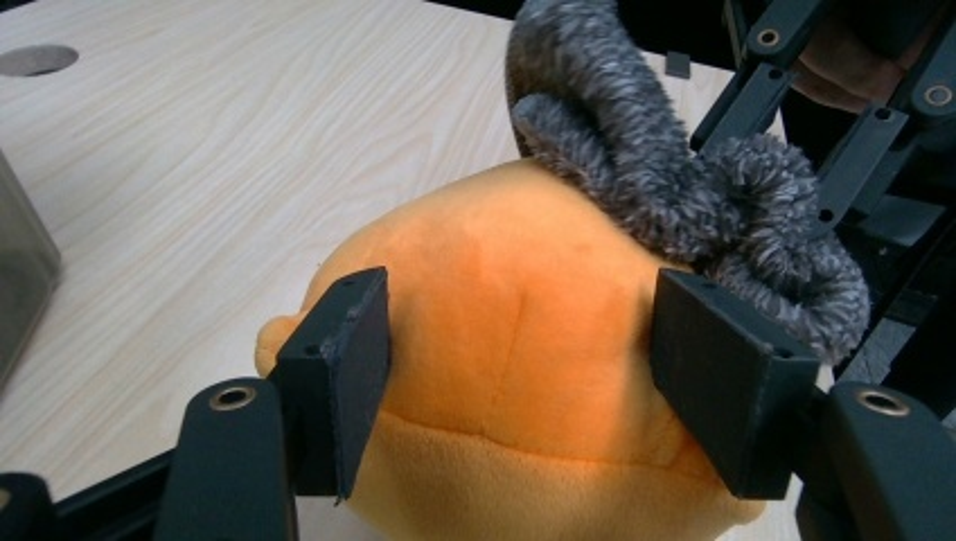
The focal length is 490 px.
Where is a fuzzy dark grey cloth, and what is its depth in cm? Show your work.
Location: (715, 208)
Edge pixels: (512, 31), (866, 320)
Span in the image = sqrt((866 - 512)^2 + (320 - 31)^2) = 457 px
True span ≈ 10.4 cm
Distance from the camera = focal length * true span / span in the image = 490 * 10.4 / 457 = 11.2 cm
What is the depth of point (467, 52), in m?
0.40
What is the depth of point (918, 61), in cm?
11.8
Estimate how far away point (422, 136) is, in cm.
31.4
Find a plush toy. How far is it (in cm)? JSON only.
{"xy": [533, 445], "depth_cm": 8.7}
